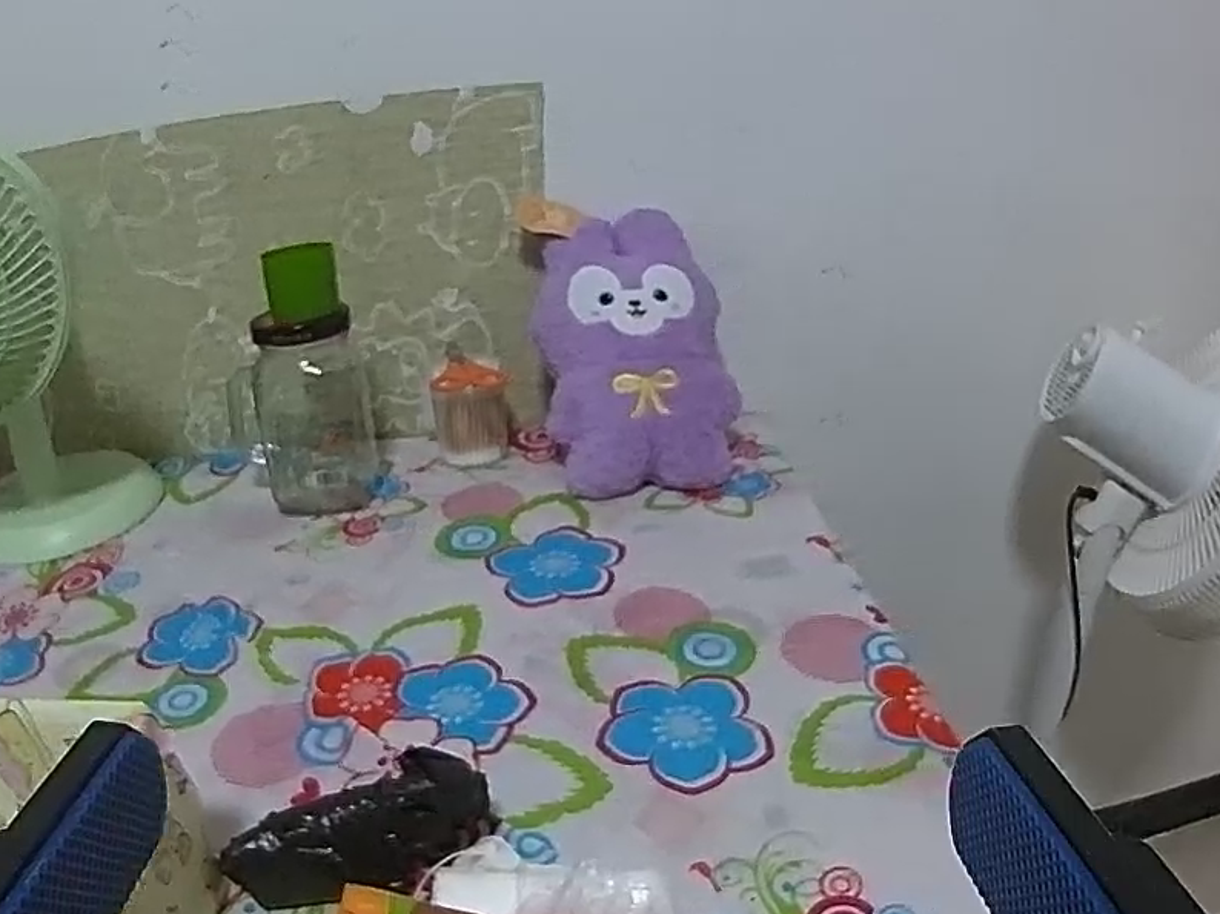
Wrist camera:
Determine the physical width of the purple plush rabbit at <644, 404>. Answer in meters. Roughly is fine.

0.12 m.

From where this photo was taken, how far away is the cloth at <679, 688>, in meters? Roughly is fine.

0.47 m.

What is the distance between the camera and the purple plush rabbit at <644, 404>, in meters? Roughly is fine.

0.65 m.

